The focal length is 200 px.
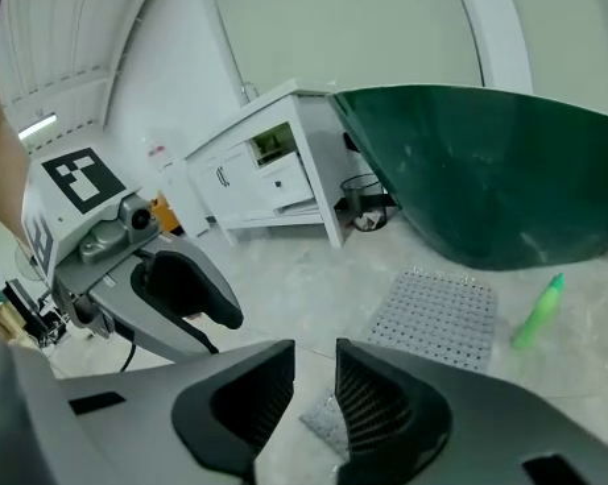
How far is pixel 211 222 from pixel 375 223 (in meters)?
2.19

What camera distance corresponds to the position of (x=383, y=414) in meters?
0.06

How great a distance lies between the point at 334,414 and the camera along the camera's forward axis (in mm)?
392

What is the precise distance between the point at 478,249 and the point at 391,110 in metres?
0.52

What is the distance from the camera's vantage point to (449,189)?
460mm

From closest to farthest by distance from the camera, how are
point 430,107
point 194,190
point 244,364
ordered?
point 244,364 → point 430,107 → point 194,190

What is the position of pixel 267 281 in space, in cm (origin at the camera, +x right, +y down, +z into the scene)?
(-18.8, 19.8, 99.6)

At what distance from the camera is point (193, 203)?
7.270 ft

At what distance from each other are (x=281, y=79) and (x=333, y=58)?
0.39m

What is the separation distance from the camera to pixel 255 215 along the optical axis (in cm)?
121.2

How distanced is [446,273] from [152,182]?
381.1cm

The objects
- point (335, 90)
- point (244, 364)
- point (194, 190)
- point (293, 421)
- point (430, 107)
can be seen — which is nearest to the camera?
point (244, 364)

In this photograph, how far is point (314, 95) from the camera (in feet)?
2.71

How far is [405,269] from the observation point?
0.72m

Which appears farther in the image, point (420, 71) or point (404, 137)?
point (420, 71)

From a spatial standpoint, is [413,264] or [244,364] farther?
[413,264]

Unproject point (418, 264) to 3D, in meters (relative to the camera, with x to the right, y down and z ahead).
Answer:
(0.451, 0.086, 0.712)

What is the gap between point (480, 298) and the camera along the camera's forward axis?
0.48m

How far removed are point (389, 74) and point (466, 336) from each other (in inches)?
50.91

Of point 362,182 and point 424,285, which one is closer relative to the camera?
point 424,285

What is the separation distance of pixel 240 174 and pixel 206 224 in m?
1.53

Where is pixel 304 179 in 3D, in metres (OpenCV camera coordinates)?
(-0.001, -0.282, 0.873)

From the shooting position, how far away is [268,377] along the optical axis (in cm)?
8.8
